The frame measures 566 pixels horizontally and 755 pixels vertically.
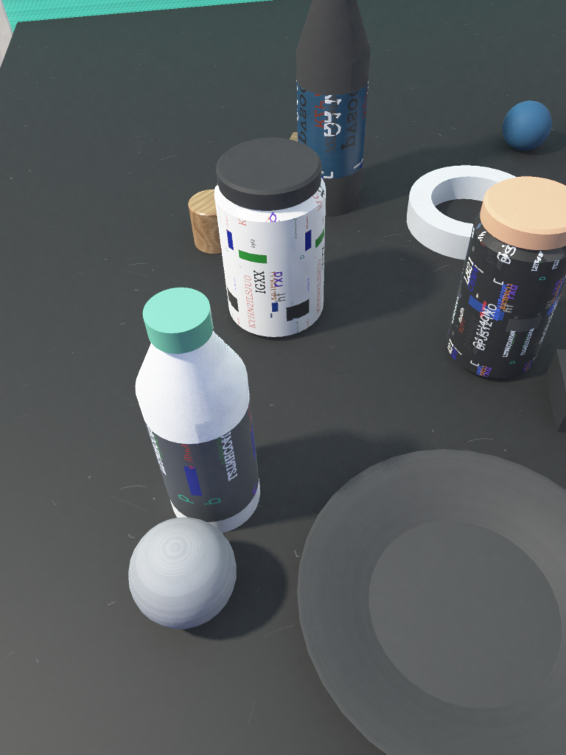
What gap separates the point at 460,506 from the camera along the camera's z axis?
0.380m

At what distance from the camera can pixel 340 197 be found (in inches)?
22.83

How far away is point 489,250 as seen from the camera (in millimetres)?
381

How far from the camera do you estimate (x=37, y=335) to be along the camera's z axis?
0.500 m

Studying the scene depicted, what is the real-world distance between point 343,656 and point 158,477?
163 millimetres

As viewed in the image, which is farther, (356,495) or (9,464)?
(9,464)

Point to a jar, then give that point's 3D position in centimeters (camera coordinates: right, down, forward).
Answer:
[272, 234], at (-0.7, -9.3, 41.2)

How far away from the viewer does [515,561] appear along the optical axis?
0.359 metres

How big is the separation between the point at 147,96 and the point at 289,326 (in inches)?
18.12

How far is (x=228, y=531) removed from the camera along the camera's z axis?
15.04 inches

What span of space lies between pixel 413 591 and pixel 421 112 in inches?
22.51

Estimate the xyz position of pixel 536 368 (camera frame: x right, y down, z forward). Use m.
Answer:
(0.185, -0.007, 0.461)

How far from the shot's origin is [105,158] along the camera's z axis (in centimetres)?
67.9

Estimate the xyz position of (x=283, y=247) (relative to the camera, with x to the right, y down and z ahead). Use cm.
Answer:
(0.0, -8.7, 42.1)

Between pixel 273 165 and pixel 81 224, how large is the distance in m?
0.264

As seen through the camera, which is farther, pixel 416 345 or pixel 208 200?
pixel 208 200

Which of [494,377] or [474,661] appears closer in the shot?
[474,661]

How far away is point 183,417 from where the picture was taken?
29.8cm
